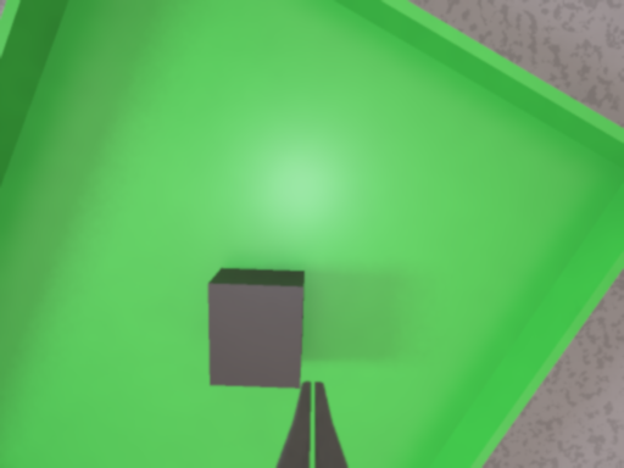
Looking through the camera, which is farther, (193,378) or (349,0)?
(193,378)

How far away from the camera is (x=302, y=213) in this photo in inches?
6.39

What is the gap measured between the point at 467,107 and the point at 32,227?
0.19m

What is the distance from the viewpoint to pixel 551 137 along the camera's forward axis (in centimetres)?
15.6

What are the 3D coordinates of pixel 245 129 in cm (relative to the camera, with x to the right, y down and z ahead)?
(-2.7, -4.3, 15.6)

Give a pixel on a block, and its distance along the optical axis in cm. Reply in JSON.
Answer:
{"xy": [256, 328], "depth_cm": 14.9}

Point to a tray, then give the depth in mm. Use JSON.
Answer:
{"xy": [285, 167], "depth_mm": 158}

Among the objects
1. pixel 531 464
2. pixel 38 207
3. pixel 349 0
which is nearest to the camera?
pixel 349 0

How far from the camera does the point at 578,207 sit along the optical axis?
0.16m

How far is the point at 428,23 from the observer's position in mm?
129

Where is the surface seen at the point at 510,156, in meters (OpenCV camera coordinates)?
(0.082, -0.032, 0.157)

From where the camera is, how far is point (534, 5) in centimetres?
14.9

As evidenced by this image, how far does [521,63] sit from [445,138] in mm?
42

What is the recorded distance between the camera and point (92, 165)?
159 millimetres

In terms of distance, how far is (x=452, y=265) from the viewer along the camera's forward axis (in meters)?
0.17

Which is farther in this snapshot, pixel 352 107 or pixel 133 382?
pixel 133 382

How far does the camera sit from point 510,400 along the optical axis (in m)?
0.16

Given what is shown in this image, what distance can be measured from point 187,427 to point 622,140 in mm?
218

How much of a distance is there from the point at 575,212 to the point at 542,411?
97mm
